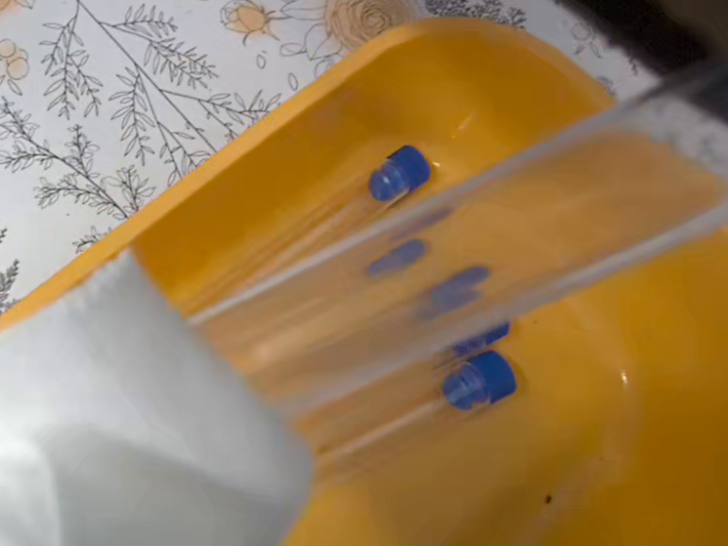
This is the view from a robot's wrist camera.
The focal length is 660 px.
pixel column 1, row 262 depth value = 21.8 cm
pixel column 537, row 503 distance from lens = 25.8 cm
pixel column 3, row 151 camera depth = 22.9 cm
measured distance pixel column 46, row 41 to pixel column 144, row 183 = 7.3 cm
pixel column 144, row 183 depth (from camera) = 24.5 cm
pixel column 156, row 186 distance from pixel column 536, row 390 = 15.5 cm
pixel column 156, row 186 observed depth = 24.6 cm
